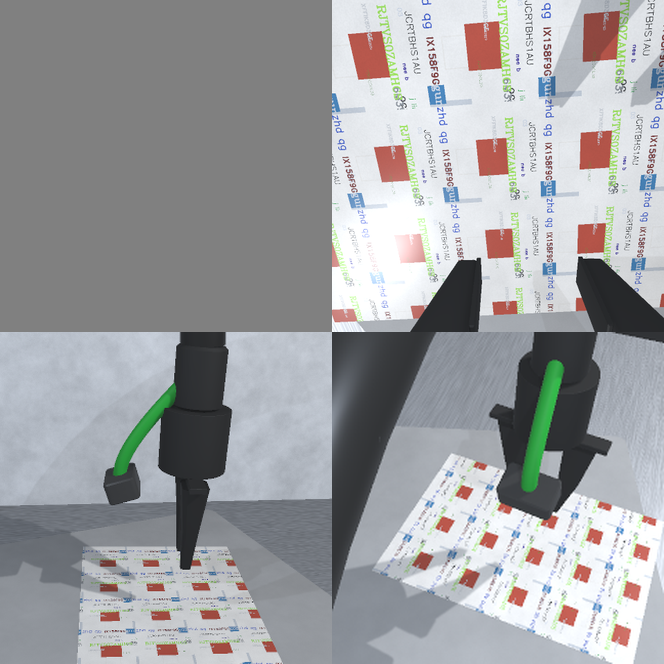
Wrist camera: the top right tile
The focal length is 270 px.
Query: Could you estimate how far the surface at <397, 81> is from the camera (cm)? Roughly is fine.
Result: 14 centimetres
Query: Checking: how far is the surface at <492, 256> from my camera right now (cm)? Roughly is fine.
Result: 18 centimetres
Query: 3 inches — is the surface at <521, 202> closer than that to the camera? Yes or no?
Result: no
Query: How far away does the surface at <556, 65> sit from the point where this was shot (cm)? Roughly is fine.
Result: 14 centimetres
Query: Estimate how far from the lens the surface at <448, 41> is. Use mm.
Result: 134 millimetres
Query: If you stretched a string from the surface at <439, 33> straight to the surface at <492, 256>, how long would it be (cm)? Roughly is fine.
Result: 13 centimetres
